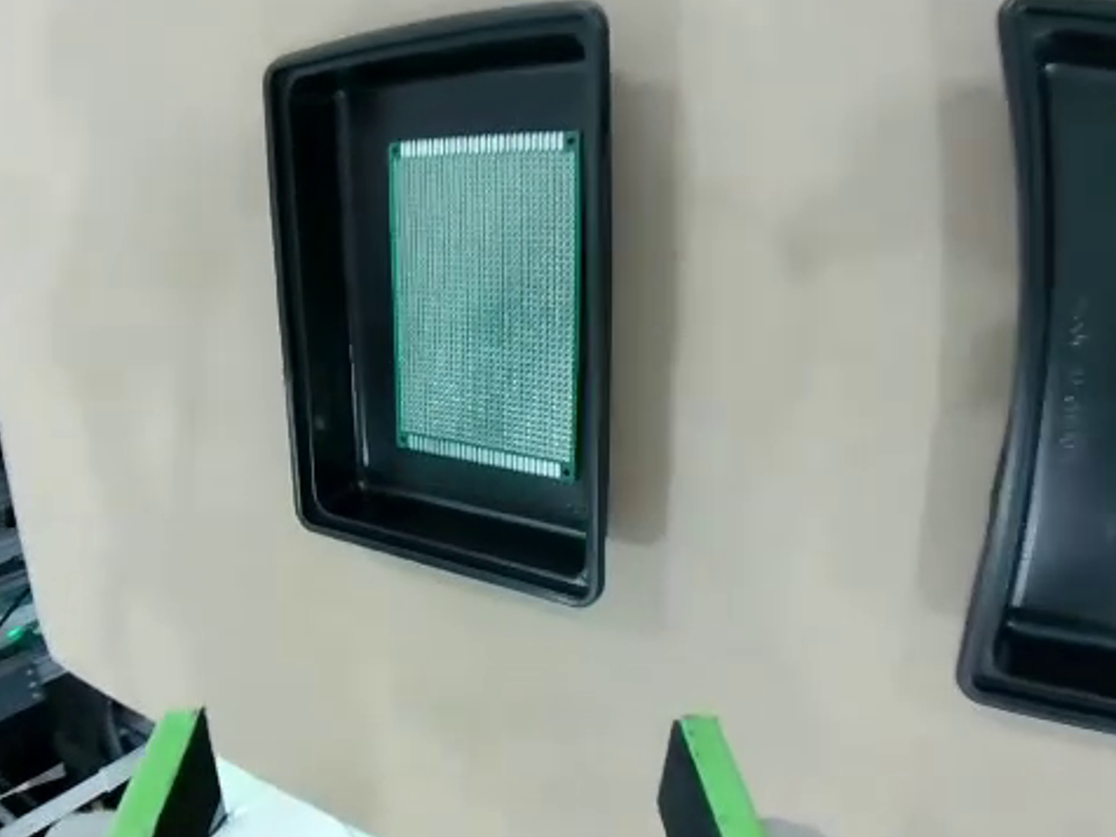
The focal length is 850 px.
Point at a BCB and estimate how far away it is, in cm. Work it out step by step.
Position in the image: (486, 303)
Opposite edges: (485, 134), (485, 465)
Size in the image = 465 - 134 = 331 px
Real size: about 11.9 cm
Distance from the camera = focal length * real size / size in the image = 850 * 11.9 / 331 = 30.6 cm
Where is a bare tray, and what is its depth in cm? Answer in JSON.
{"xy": [1084, 362], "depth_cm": 18.0}
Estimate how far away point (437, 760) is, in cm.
37.5
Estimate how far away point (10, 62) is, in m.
0.44
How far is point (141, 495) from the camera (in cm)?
46.3
